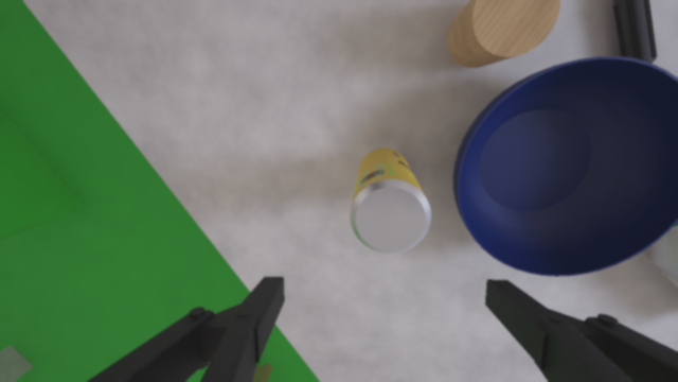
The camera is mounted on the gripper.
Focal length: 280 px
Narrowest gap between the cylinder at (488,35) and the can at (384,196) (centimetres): 9.9 cm
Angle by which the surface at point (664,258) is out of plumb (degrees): 13 degrees
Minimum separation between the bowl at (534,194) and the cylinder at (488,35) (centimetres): 1.8 cm
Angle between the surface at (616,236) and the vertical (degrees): 15 degrees
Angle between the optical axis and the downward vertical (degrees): 19 degrees
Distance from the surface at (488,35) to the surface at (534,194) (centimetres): 17.5 cm
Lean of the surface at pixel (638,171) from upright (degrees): 36 degrees
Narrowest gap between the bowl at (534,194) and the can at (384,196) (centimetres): 3.2 cm
